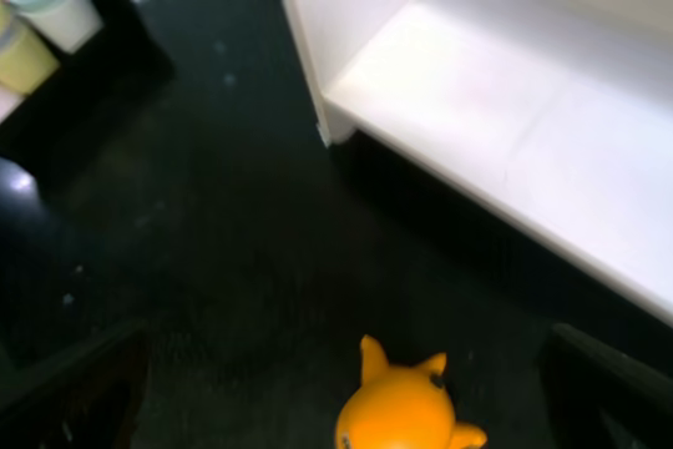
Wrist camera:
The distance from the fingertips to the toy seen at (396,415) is 16.7 cm.
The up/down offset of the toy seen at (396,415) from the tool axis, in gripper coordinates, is 13.2 cm down.
